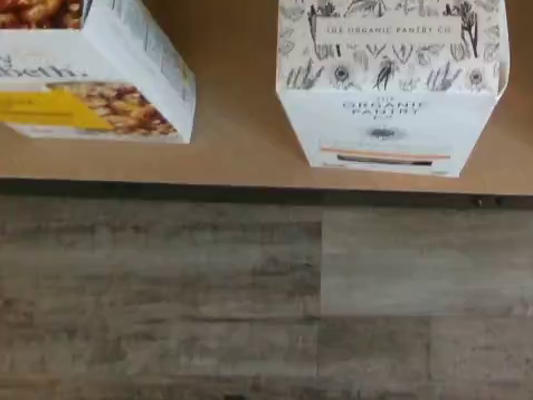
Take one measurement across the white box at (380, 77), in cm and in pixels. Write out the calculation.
Physical size: about 12.2 cm
Endpoints: (277, 72), (505, 84)
Size in pixels = sqrt((505 - 277)^2 + (84 - 72)^2) = 228 px
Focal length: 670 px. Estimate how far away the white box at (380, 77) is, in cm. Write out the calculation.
Depth = focal length * physical size / size in pixels = 670 * 12.2 / 228 = 35.9 cm
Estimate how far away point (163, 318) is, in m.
0.595
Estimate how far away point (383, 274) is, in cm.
59.6
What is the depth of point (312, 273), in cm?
59.8
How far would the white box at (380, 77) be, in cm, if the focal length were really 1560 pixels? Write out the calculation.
Depth = focal length * physical size / size in pixels = 1560 * 12.2 / 228 = 83.5 cm
